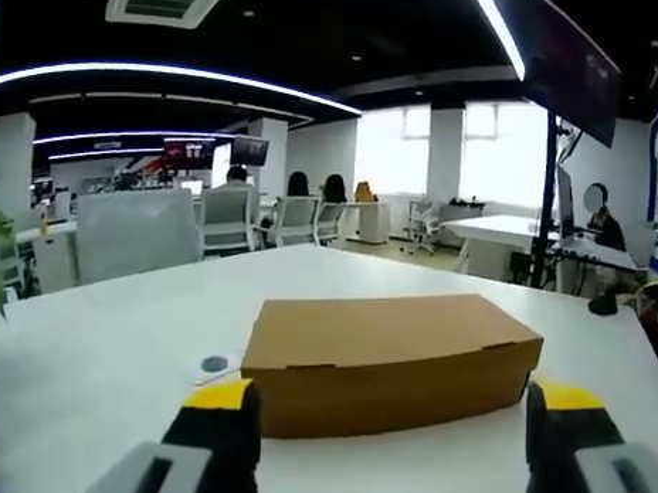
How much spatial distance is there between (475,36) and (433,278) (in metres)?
3.35

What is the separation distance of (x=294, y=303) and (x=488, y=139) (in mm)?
5101

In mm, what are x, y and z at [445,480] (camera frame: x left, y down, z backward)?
(-90, 205, -186)

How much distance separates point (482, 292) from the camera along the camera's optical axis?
2.172 feet

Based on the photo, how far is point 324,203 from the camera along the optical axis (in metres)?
3.58

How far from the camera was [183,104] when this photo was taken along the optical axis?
479.5cm

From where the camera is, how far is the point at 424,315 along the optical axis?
32.4 cm

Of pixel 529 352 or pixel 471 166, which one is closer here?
pixel 529 352

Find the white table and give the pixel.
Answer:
[97,380]

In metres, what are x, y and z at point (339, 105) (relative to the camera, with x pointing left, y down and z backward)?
(-0.110, -2.649, -5.208)

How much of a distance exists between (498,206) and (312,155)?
4.20 metres

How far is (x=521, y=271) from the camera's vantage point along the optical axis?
3.05m

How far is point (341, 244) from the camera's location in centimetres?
500.4

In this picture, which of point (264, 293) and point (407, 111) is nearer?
point (264, 293)

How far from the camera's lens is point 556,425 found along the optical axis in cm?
5.7

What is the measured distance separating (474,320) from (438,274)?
0.54m

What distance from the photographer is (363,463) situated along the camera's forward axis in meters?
0.22

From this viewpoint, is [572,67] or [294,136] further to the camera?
[294,136]

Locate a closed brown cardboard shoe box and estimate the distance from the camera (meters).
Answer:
[387,359], 0.238 meters
